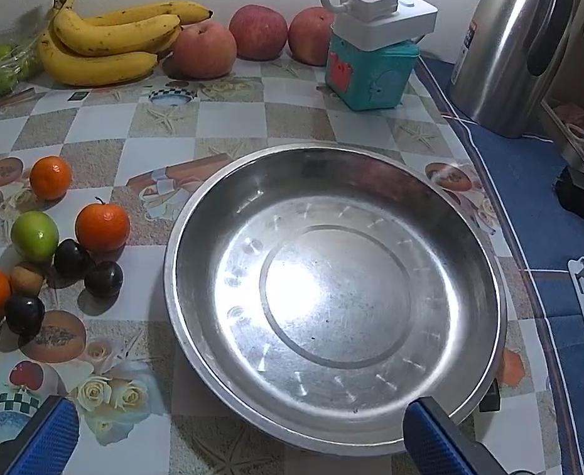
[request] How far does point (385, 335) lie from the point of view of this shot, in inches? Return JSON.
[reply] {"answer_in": 10.0}
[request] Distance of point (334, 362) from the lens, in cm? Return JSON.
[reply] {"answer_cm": 23.7}
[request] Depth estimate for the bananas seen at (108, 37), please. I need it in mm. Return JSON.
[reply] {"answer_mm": 364}
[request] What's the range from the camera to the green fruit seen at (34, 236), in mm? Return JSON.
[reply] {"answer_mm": 220}
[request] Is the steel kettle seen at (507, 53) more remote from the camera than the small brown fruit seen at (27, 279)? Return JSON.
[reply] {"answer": true}
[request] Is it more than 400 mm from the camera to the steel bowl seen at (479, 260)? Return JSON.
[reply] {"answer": false}
